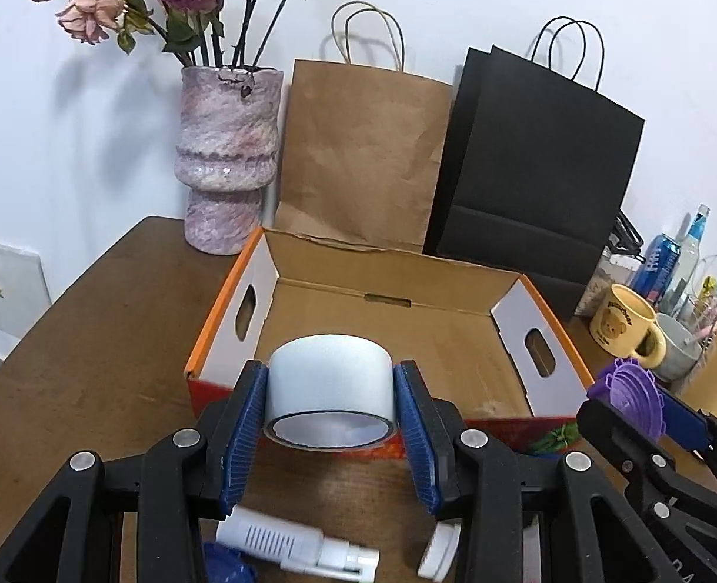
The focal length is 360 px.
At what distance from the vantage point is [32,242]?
0.546 metres

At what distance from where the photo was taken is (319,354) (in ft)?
0.350

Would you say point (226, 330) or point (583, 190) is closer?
point (226, 330)

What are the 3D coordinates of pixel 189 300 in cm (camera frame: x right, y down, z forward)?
(-18.2, 1.1, 36.2)

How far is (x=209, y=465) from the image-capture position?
6.4 centimetres

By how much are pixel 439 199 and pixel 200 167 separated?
0.294 meters

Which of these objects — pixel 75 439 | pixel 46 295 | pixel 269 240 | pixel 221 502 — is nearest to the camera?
pixel 221 502

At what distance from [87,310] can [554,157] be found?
1.843 ft

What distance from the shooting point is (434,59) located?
406mm

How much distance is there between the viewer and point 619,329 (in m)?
0.424

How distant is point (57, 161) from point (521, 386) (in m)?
0.800

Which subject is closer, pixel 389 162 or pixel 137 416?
pixel 137 416

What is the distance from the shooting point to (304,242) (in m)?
0.395

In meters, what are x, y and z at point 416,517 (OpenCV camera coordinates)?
(0.044, 0.161, 0.220)

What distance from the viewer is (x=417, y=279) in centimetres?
42.5

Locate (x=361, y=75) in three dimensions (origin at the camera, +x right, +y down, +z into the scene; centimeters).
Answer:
(0.8, -25.8, 38.1)

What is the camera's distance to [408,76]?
1.234ft

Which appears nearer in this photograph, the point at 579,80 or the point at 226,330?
the point at 226,330

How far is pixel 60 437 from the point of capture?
0.189 meters

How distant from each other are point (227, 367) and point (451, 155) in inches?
13.71

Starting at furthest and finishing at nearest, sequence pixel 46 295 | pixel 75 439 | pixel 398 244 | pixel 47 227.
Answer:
pixel 46 295 → pixel 47 227 → pixel 398 244 → pixel 75 439

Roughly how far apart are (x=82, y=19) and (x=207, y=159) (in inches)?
8.61

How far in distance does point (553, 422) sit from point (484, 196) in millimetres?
271
